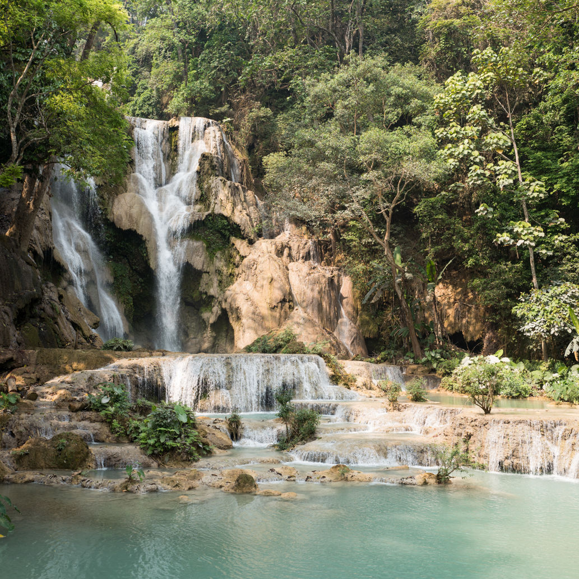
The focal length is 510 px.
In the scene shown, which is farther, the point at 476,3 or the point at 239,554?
the point at 476,3

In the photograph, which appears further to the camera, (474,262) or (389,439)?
(474,262)

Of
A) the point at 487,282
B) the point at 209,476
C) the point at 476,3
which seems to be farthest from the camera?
the point at 476,3

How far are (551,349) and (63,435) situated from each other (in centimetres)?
1683

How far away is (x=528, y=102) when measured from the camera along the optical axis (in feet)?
77.1

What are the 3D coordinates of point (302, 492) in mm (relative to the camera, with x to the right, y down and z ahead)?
(197, 2968, 7484)

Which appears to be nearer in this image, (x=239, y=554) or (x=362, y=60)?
(x=239, y=554)

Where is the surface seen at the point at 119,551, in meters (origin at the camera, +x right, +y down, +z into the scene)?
(-1.71, 2.64, 5.14)

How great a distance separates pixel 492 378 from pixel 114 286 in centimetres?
1614

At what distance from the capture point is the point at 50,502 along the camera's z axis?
6.66 m

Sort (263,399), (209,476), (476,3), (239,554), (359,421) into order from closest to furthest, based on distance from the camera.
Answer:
(239,554) < (209,476) < (359,421) < (263,399) < (476,3)

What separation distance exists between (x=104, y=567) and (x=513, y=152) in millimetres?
22162

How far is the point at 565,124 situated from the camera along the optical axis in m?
20.6

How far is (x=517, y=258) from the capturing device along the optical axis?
21.1 metres

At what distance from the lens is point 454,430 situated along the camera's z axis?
32.3 ft

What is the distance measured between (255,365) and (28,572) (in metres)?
10.9

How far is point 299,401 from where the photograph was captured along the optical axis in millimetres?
15031

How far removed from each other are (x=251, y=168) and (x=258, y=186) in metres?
1.24

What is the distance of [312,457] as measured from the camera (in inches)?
380

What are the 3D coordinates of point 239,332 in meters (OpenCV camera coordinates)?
(-2.07, 1.79, 21.27)

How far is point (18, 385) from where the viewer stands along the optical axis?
38.1 ft

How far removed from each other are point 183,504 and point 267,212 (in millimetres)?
19958

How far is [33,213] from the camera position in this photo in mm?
15539
